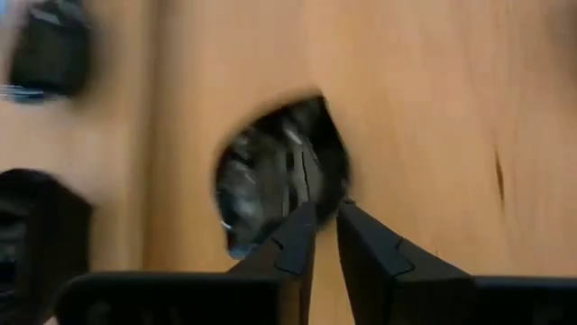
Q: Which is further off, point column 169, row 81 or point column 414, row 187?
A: point column 169, row 81
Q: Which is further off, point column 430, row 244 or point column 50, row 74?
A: point column 50, row 74
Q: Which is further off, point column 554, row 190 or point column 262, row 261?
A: point column 554, row 190
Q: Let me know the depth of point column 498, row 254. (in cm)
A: 13.5 cm
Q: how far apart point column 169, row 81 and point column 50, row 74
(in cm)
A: 8.2 cm
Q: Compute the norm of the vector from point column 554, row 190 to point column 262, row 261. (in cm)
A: 14.6 cm
